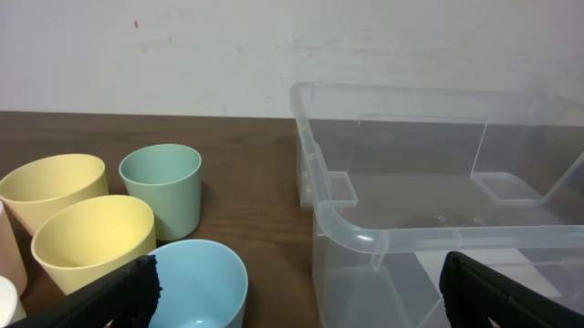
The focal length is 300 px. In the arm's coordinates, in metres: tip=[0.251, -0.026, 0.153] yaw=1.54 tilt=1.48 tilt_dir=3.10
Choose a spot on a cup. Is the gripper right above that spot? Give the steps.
Cup: at (161, 168)
Where the gripper would land: below the image
Gap right in the image ≈ -0.137 m
Gap up in the image ≈ 0.212 m
Image right, in the arm's axes = (cos(yaw), sin(yaw)) = (cos(1.54), sin(1.54)) = (0.031, 1.000)
Image up, in the arm's axes = (-sin(yaw), cos(yaw)) = (-1.000, 0.031)
Move = gap right × image right + gap up × image up = -0.137 × (0.031, 1.000) + 0.212 × (-1.000, 0.031) = (-0.216, -0.130) m
Goal = tip + move = (0.251, -0.026) + (-0.216, -0.130) = (0.035, -0.156) m
Length of the move = √((-0.216)² + (-0.130)²) = 0.252 m
Lined up (within 0.02 m)? 0.252 ≥ 0.02, so no
